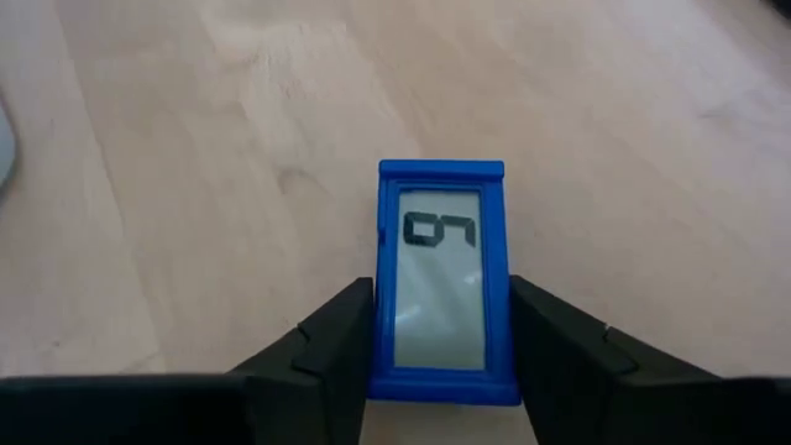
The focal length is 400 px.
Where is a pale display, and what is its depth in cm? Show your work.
Pixel: (440, 340)
Endpoints: (439, 192), (439, 367)
Span in pixels = 367 - 192 = 175 px
Real span: about 4.3 cm
Depth = focal length * real span / span in pixels = 400 * 4.3 / 175 = 9.8 cm
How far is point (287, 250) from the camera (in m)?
0.12
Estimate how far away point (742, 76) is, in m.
0.16
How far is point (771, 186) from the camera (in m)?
0.14
